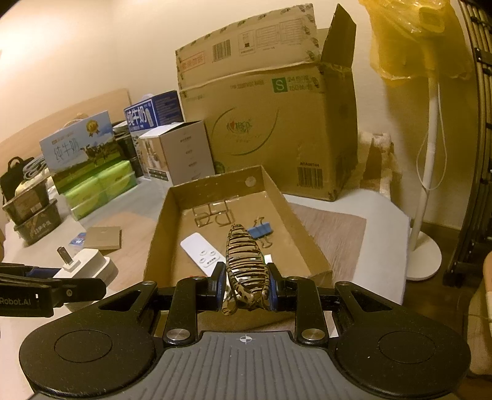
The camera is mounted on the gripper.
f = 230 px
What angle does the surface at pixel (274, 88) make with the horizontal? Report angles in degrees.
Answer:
88
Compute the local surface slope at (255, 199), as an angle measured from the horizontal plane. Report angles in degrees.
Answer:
1
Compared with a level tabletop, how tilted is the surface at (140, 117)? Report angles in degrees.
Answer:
88
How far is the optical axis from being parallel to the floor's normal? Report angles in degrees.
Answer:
61
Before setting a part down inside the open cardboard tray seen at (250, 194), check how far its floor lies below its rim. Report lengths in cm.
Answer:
6.0
